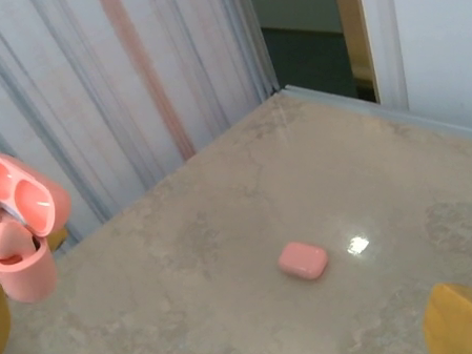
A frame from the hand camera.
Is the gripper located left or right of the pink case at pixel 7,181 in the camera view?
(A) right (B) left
A
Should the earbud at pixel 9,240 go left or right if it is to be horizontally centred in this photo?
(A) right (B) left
A
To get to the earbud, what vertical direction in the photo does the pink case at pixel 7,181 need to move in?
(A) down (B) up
A
